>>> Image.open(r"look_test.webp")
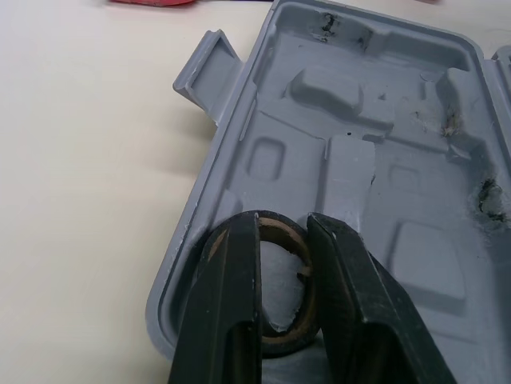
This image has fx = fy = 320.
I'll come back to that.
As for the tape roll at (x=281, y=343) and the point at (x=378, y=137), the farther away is the point at (x=378, y=137).
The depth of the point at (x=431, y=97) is 16.7 cm.
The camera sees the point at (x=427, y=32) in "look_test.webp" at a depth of 18.0 cm.
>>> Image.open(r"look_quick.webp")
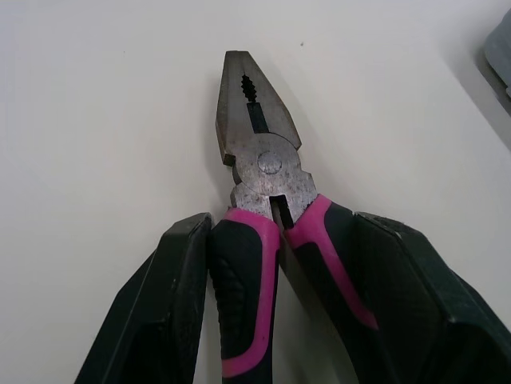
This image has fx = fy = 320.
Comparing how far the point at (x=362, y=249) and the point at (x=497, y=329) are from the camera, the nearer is the point at (x=497, y=329).
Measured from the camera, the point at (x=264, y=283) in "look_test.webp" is 9.5 cm away.
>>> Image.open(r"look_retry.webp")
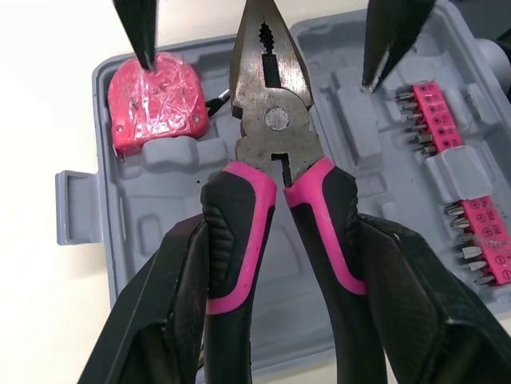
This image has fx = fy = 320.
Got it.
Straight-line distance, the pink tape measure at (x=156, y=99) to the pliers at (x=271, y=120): 11.6 cm.
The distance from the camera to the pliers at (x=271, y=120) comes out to 9.6 cm.
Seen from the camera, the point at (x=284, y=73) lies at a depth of 9.9 cm.
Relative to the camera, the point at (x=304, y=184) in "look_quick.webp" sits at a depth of 9.1 cm.
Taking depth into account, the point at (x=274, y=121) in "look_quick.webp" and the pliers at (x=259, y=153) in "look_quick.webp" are 1.2 cm apart.
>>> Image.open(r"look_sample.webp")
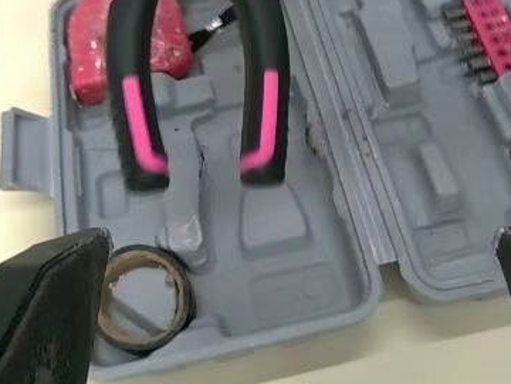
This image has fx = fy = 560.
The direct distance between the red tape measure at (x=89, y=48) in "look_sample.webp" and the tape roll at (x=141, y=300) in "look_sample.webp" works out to 12.3 cm.
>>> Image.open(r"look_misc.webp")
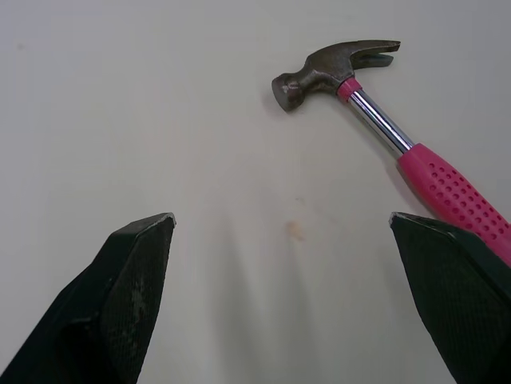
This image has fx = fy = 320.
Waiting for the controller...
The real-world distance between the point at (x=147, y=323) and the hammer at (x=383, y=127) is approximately 14.7 cm.
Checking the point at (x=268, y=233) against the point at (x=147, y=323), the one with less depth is the point at (x=147, y=323).
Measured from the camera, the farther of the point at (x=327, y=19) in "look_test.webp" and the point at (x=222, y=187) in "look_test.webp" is the point at (x=327, y=19) in "look_test.webp".
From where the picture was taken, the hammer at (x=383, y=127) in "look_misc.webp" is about 16.8 cm away.
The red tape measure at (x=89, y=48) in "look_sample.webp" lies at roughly 26.2 cm from the camera.
